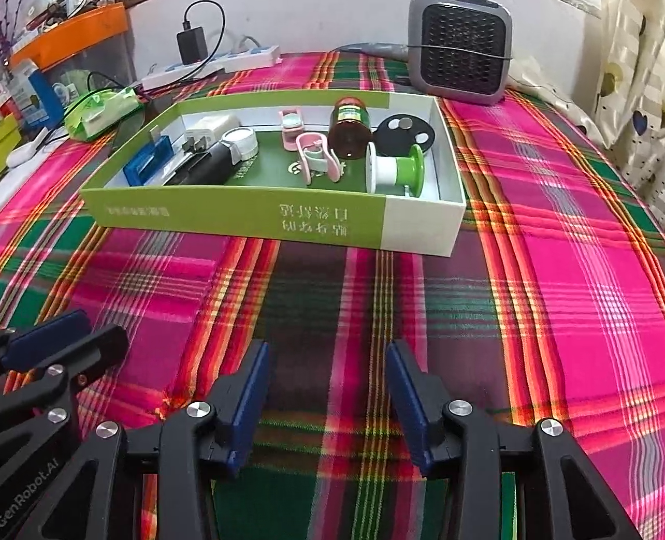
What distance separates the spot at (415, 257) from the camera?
16.1 centimeters.
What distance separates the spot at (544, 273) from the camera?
15.1 centimeters.
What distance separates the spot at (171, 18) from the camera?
45.3 centimeters.
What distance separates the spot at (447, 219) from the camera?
14.0 centimeters.
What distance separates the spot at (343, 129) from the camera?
19.8 centimeters.
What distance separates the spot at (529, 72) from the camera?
36.4 centimeters.
